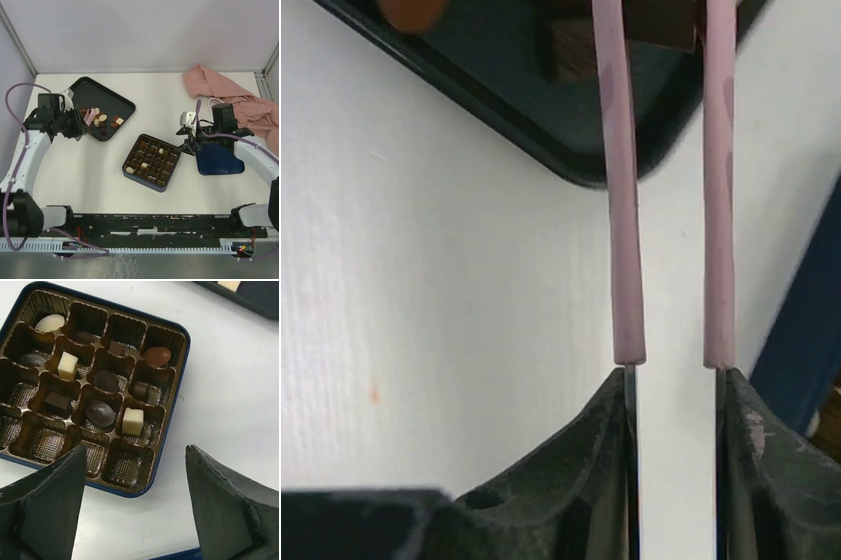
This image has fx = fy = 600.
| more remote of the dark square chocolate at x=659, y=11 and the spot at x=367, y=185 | spot at x=367, y=185 |
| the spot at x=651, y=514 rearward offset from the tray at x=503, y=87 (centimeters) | 6.9 |
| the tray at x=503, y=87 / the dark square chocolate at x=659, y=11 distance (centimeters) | 15.7 |
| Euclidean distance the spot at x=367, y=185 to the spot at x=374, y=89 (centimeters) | 3.9 |
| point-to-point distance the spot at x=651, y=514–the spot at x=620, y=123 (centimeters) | 28.7 |
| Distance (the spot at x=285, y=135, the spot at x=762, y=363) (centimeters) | 25.7 |
